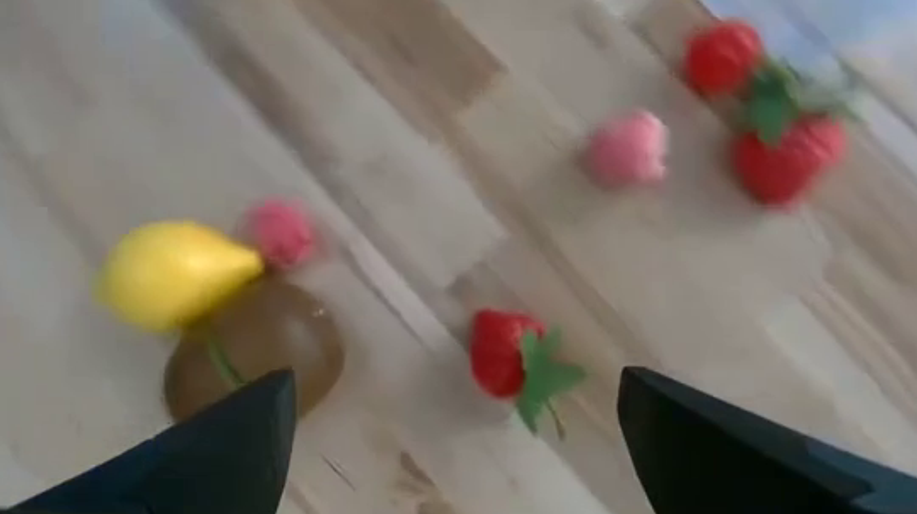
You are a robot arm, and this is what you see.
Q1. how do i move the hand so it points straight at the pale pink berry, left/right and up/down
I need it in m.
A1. left 0.059; up 0.006

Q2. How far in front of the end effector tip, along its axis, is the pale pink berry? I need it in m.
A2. 0.108

